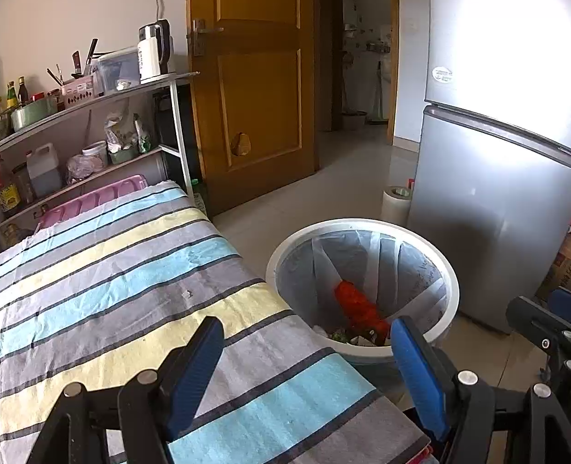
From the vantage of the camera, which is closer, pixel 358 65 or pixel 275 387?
pixel 275 387

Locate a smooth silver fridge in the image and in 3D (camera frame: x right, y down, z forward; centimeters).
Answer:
[507, 123], at (51.1, -26.5, 47.2)

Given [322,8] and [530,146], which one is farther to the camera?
[322,8]

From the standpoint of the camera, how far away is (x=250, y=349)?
0.669 feet

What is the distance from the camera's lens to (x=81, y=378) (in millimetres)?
170

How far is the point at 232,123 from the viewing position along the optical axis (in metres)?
1.284

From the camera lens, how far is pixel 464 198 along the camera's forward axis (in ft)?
2.098

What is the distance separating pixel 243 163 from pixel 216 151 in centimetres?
17.4

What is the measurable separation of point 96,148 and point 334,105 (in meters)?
2.451

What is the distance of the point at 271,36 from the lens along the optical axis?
1.177 m

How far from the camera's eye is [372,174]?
1.832 m

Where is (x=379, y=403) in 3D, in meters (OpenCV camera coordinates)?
(0.062, 0.115, 0.158)

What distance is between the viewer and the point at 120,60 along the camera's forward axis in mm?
882

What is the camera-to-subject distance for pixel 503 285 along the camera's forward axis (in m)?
0.619

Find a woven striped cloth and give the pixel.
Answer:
[103,279]

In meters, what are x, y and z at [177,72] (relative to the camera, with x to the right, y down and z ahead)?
(-0.483, -0.701, 1.038)

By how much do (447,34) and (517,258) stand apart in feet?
2.015

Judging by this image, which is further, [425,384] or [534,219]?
[534,219]

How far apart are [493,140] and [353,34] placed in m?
3.065
